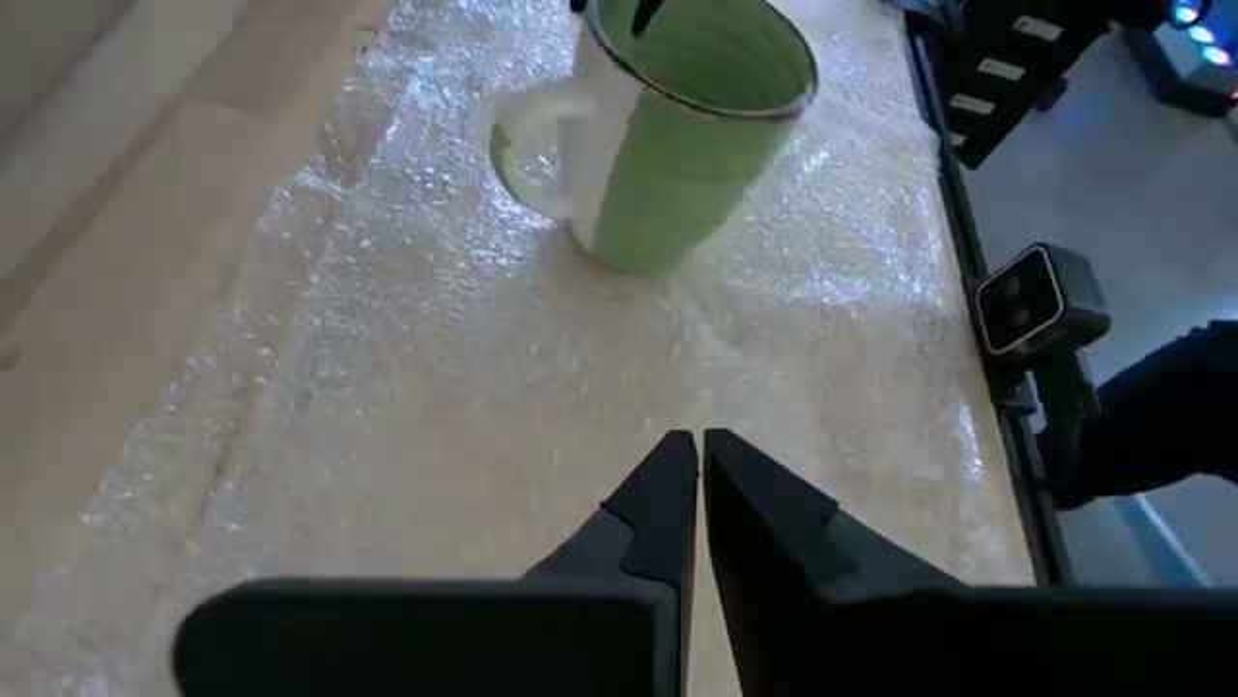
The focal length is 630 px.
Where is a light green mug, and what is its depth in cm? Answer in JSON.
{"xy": [677, 124], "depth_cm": 20.0}
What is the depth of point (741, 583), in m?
0.068
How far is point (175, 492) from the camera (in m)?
0.203
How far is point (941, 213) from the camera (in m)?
0.361
